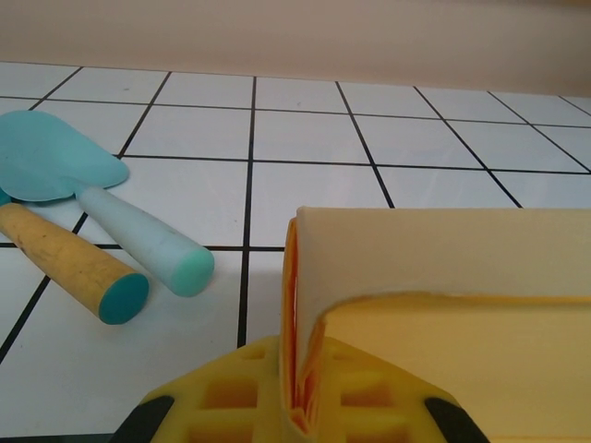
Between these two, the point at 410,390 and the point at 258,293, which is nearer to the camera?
the point at 410,390

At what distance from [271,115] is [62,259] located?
0.790ft

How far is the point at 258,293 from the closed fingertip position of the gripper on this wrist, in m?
0.096

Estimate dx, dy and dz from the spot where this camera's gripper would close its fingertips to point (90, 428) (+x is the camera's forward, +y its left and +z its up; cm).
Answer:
(3.9, 7.6, -4.1)

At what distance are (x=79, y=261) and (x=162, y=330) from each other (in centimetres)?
4.9

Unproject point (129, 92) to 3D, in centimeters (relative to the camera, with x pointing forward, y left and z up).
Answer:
(37.3, 16.9, 13.5)

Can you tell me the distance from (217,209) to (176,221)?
0.027 m

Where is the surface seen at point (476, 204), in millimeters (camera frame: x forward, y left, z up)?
(266, -133, 14)

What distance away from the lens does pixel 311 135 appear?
0.331 meters

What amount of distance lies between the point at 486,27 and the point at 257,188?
1.307 ft

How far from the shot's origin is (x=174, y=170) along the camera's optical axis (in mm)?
269

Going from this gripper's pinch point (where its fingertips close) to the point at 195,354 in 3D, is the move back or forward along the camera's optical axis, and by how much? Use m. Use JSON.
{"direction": "forward", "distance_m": 0.065}

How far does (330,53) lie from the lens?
0.460 meters

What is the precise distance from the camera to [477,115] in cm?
40.1

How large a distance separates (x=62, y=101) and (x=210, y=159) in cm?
17.9

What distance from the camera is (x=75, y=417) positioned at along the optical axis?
0.443ft

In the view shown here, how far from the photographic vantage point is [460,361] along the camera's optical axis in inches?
3.97

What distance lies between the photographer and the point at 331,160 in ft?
0.983

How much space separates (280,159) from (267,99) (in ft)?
0.410

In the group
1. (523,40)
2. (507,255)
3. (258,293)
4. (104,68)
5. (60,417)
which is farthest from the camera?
(523,40)

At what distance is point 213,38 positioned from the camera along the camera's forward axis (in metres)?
0.442

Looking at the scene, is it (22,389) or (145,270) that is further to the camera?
(145,270)

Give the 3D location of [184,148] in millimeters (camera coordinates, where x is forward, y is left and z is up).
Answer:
(295, 89, 61)

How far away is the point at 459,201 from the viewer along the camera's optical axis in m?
0.267

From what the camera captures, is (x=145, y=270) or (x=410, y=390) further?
(x=145, y=270)

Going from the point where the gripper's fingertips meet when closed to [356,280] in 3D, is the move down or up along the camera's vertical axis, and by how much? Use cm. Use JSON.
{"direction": "up", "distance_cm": 2.5}

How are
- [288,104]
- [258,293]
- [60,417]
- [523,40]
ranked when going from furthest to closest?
[523,40] → [288,104] → [258,293] → [60,417]
